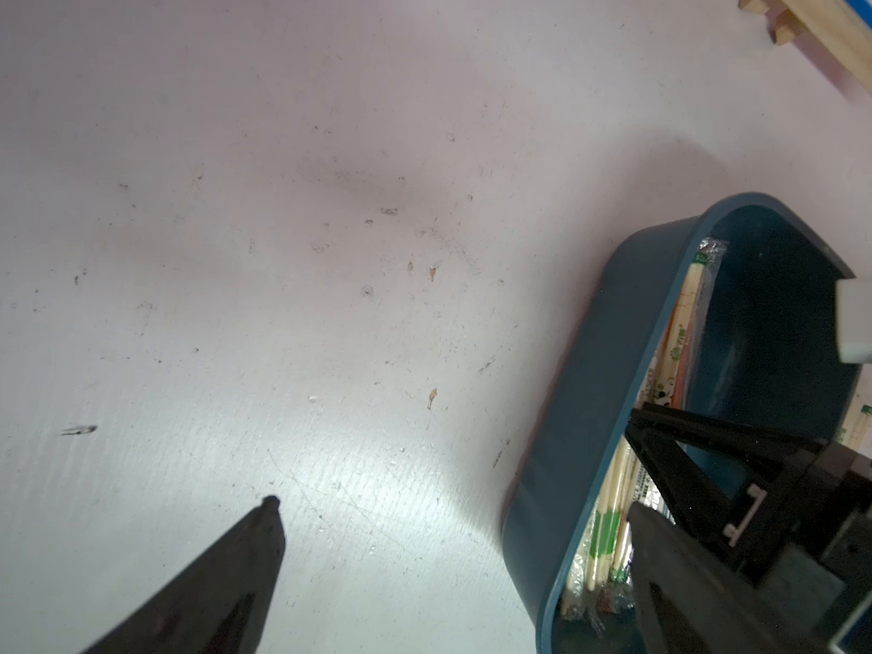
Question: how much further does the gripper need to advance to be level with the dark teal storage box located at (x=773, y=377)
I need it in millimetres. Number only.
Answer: 146

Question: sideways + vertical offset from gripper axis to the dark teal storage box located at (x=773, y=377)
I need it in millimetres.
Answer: right 224 / down 58

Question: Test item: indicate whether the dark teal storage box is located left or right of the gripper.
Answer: right

